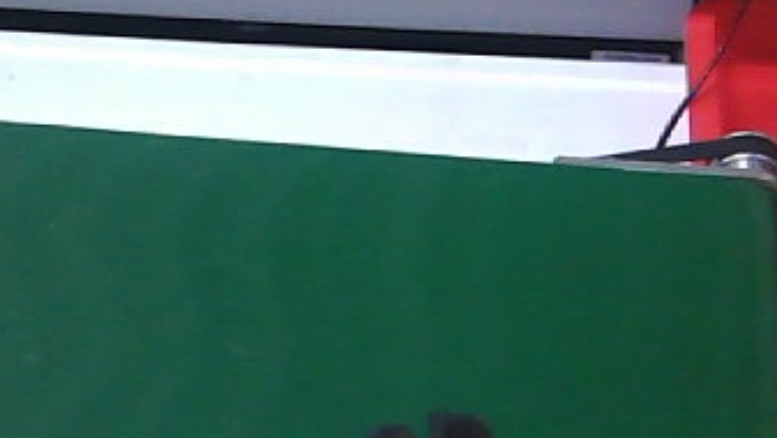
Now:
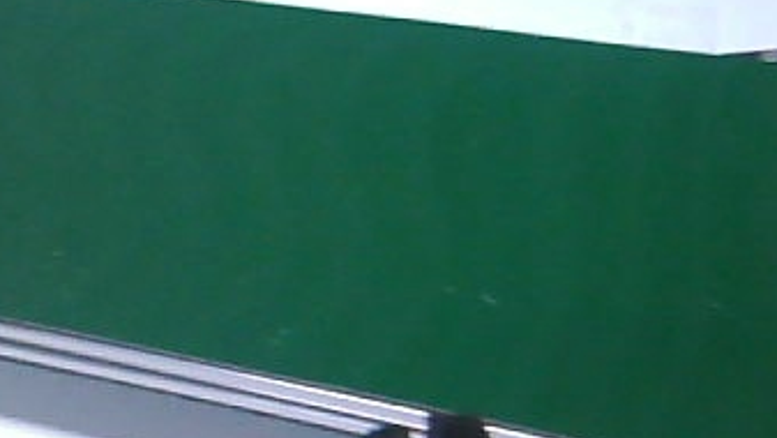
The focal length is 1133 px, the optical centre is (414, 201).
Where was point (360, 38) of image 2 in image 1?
[184, 155]
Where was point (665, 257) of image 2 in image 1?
[471, 337]
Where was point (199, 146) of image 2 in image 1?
[20, 258]
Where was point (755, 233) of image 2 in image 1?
[552, 313]
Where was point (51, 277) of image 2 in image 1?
out of view
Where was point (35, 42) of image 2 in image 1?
out of view
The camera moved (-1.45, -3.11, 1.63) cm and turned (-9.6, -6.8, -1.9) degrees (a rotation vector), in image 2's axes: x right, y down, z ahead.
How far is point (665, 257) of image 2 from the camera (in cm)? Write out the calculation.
Match in image 1: (471, 337)
Lens distortion: small
With the camera's turn undone = (471, 337) rotated by (9.6, 6.8, 1.9) degrees = (605, 151)
Parallax in y = 151 - 257 = -106 px
Pixels from centre = 151 - 201 = -50 px
Depth = (focal length * move down - pixels from centre * move ahead) / parallax = (1133 * (-3.11) - (-50) * 1.63) / (-106) = (-3523.63 - (-81.5)) / (-106) = -3442.13 / (-106) = 32.5 cm
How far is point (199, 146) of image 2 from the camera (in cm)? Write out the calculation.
Match in image 1: (20, 258)
Lens distortion: small
With the camera's turn undone = (20, 258) rotated by (9.6, 6.8, 1.9) degrees = (165, 58)
Parallax in y = 58 - 146 = -88 px
Pixels from centre = 58 - 201 = -143 px
Depth = (focal length * move down - pixels from centre * move ahead) / parallax = (1133 * (-3.11) - (-143) * 1.63) / (-88) = (-3523.63 - (-233.09)) / (-88) = -3290.54 / (-88) = 37.4 cm
